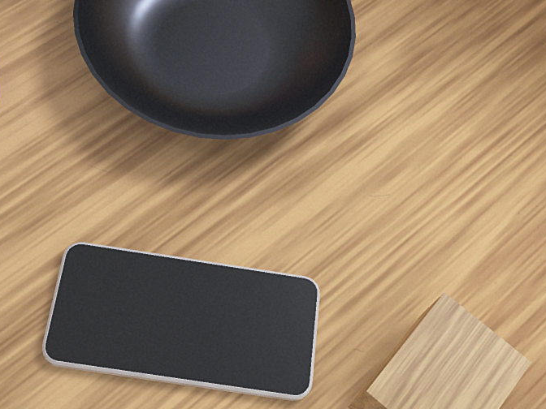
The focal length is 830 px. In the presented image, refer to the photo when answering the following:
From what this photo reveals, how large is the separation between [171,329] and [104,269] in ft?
0.183

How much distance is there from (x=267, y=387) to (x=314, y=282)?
7.3 centimetres

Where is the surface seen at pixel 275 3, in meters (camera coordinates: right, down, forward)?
(0.001, -0.147, 0.603)

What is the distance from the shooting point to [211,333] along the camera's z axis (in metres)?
0.494

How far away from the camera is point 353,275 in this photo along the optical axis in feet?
1.743

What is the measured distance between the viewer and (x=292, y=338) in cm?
50.0

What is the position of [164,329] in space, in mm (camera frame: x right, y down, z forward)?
(-65, 74, 491)

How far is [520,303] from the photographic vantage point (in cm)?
54.0

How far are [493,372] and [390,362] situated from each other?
5.9 centimetres

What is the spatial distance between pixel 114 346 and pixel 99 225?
82 mm

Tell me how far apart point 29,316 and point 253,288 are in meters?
0.135

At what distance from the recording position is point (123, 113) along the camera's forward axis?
557mm

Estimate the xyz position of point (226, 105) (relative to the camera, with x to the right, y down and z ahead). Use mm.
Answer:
(-32, -68, 566)

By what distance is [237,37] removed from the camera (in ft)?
1.938

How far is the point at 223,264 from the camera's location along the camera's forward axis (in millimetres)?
513

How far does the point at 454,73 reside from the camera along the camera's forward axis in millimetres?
610

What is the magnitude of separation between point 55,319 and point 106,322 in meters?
0.029

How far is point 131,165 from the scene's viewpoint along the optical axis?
541mm
